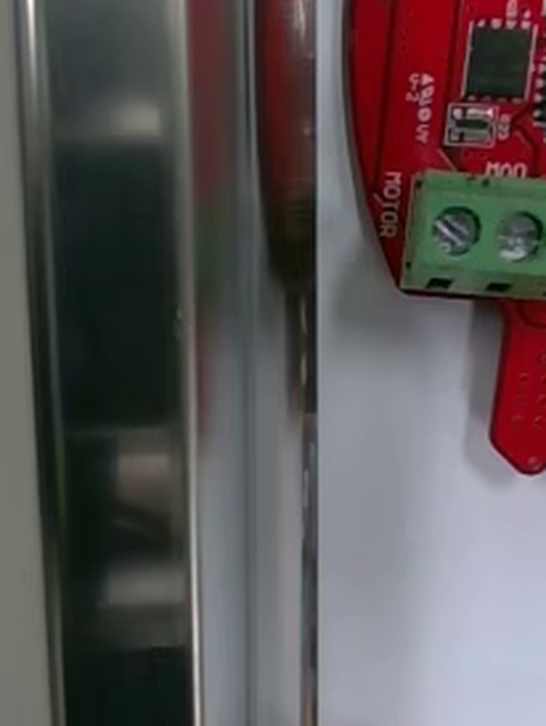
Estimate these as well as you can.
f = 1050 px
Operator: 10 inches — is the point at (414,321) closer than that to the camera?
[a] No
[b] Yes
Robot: [b]
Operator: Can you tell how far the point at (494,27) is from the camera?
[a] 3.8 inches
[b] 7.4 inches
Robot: [a]
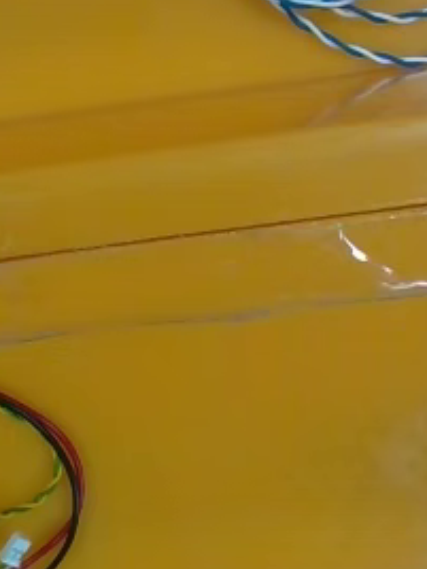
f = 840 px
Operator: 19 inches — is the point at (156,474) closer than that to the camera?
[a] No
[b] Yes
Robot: [b]
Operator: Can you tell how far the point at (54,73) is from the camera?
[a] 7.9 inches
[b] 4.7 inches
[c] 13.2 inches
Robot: [a]
